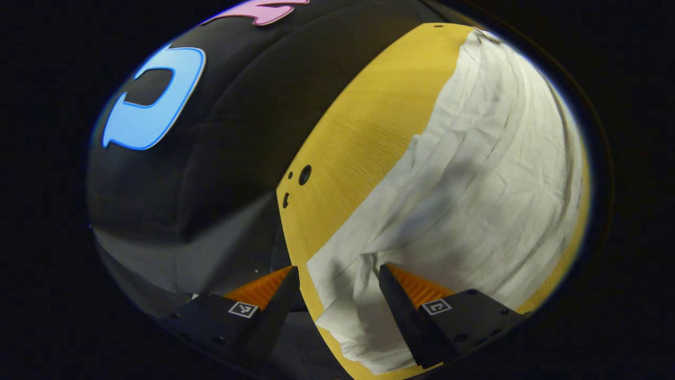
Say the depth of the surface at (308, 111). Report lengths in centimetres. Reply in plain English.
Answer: The depth is 43.2cm.
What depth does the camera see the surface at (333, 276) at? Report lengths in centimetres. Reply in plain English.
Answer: 21.3cm, roughly.
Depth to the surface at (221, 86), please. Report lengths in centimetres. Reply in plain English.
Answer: Roughly 22.9cm.
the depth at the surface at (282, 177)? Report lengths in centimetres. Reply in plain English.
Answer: The surface at (282, 177) sits about 57.6cm away.
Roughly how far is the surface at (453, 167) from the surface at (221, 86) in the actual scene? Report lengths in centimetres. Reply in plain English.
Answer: Somewhere around 44.4cm.
